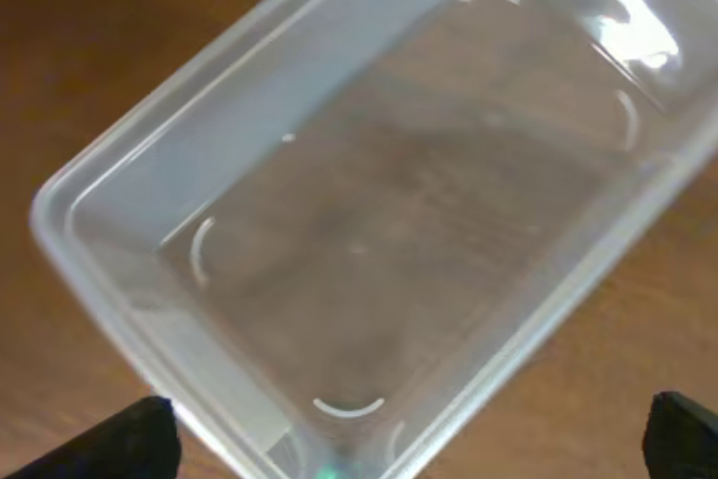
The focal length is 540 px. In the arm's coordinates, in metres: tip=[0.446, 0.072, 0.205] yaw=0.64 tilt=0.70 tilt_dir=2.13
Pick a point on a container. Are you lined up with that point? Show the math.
Container: pixel (339, 223)
Where the gripper would land if lowered vertically: (388, 382)
Gap right in the image ~ -0.031 m
Gap up in the image ~ 0.092 m
Image right, in the arm's axes = (cos(yaw), sin(yaw)) = (cos(0.64), sin(0.64)) = (0.802, 0.597)
Image up, in the arm's axes = (-sin(yaw), cos(yaw)) = (-0.597, 0.802)
Move = gap right * image right + gap up * image up = -0.031 * (0.802, 0.597) + 0.092 * (-0.597, 0.802) = (-0.080, 0.055) m
Goal = tip + move = (0.446, 0.072) + (-0.080, 0.055) = (0.366, 0.127) m
Distance to move = sqrt((-0.080)**2 + 0.055**2) = 0.097 m
Lined up (within 0.02 m)? 0.097 >= 0.02, so no
